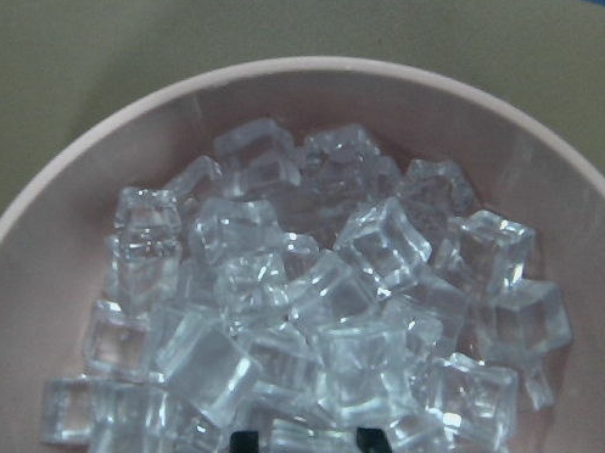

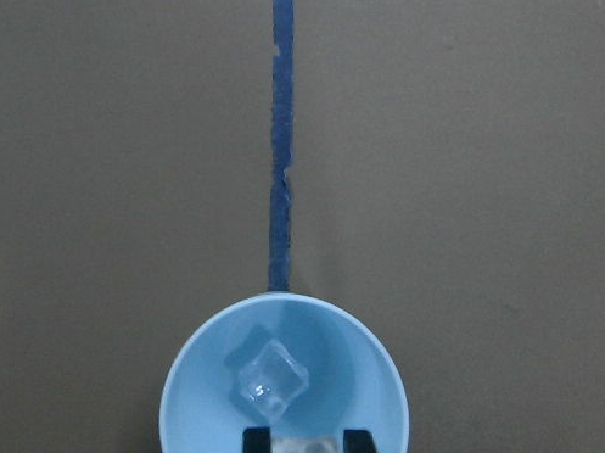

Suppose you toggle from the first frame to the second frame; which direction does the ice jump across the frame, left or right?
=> left
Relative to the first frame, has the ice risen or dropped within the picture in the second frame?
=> dropped
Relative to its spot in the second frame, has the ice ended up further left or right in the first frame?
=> right
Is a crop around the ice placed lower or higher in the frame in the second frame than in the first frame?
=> lower
